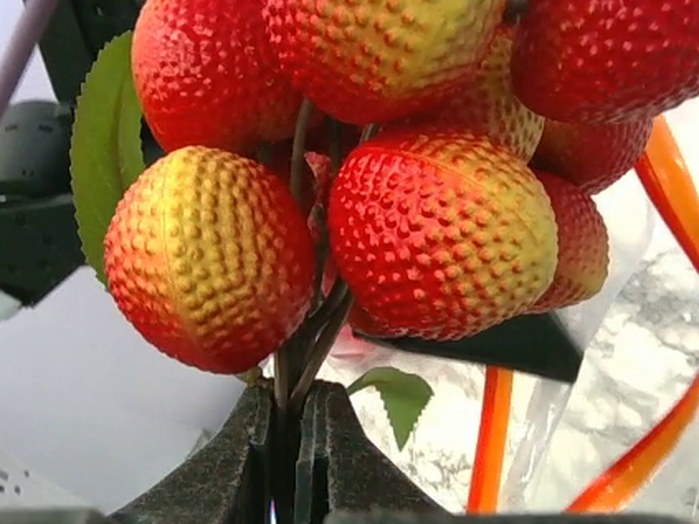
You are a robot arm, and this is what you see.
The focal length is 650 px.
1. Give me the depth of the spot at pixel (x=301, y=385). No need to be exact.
approximately 129 millimeters
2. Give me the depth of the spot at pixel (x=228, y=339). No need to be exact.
approximately 105 millimeters
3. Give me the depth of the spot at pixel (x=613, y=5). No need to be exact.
approximately 96 millimeters
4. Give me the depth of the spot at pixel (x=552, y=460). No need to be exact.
approximately 466 millimeters
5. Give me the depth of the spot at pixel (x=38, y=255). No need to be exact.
approximately 277 millimeters
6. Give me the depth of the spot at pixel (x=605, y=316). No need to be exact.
approximately 491 millimeters
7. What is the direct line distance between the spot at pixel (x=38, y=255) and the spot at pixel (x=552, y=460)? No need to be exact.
approximately 369 millimeters
